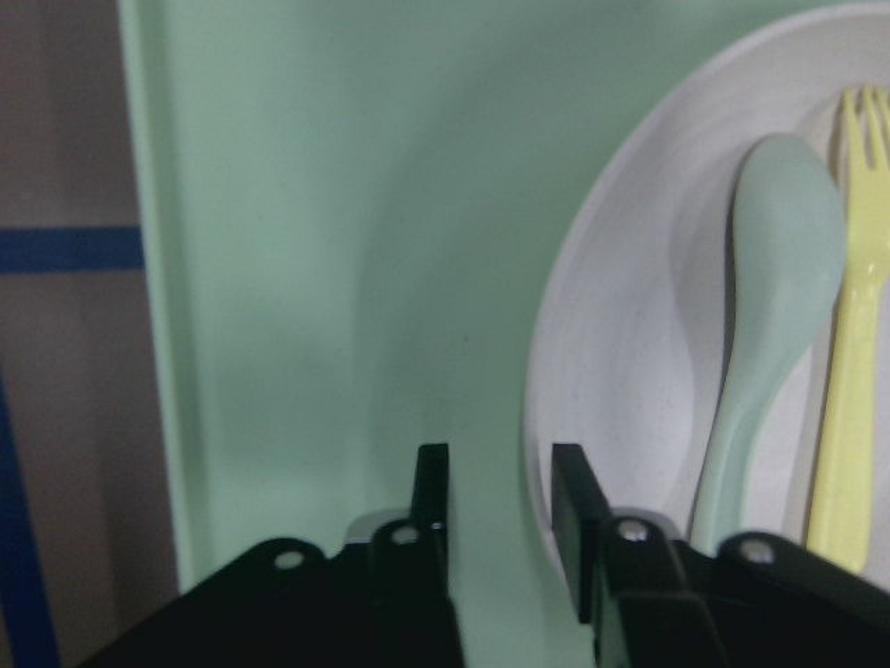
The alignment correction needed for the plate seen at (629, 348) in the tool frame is 3.6 cm right and 2.9 cm up.
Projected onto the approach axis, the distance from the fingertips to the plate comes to 2.9 cm.
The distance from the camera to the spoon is 17.5 cm.
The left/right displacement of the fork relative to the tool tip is 11.4 cm right.
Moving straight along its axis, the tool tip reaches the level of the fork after 5.0 cm.
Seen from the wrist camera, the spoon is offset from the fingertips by 7.7 cm right.
